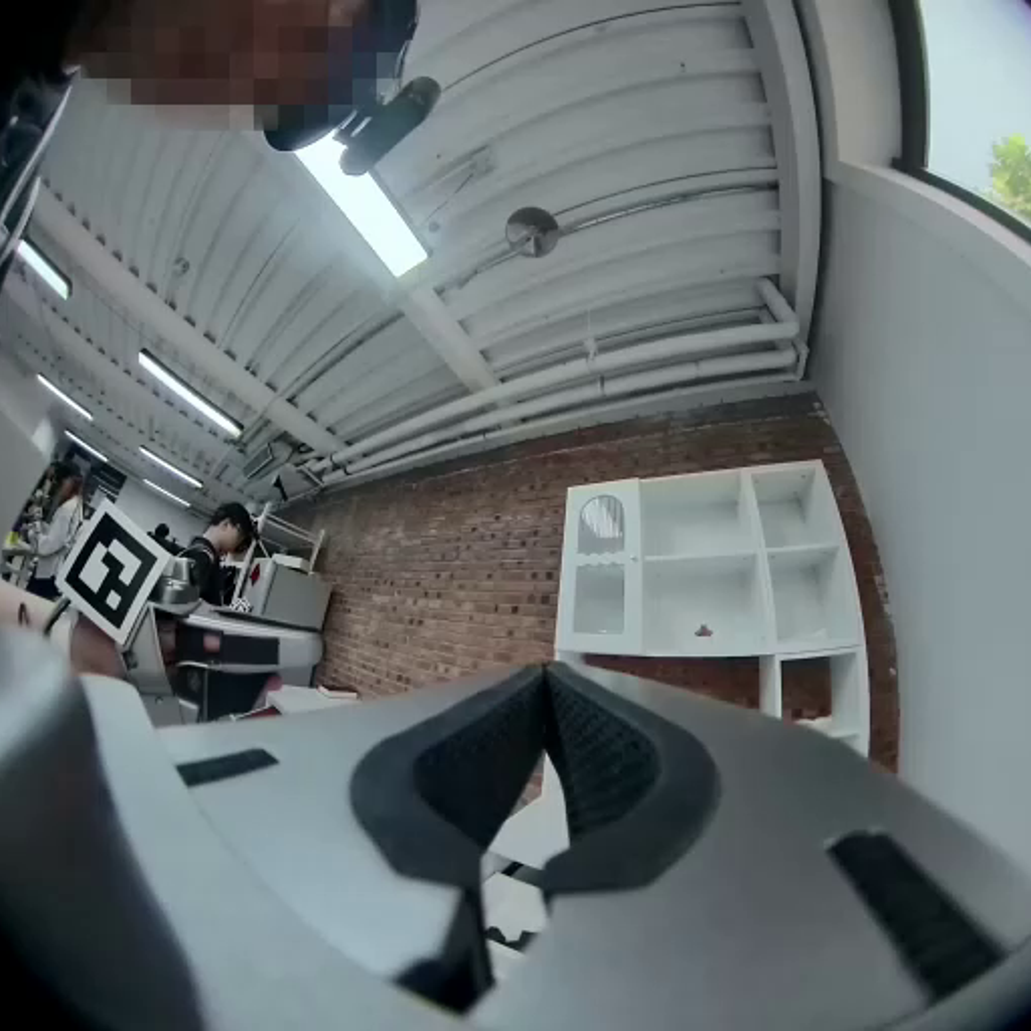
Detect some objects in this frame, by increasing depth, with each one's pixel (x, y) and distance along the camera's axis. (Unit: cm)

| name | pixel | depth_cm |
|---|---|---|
| white shelf cabinet | [756, 560] | 90.2 |
| white metal pipe | [780, 309] | 108.4 |
| white metal pipe | [784, 357] | 116.2 |

